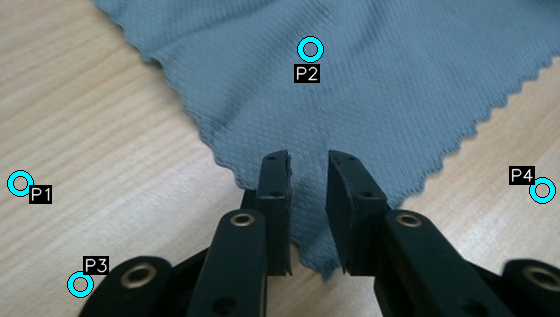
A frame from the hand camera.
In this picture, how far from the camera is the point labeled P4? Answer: Somewhere near 12.5 centimetres.
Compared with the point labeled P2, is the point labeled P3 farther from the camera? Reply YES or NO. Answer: NO
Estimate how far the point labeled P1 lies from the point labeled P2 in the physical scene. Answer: ~14.4 centimetres
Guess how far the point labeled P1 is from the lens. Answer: Estimated at 11.8 centimetres.
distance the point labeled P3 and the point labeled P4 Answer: Looks like 19.2 centimetres.
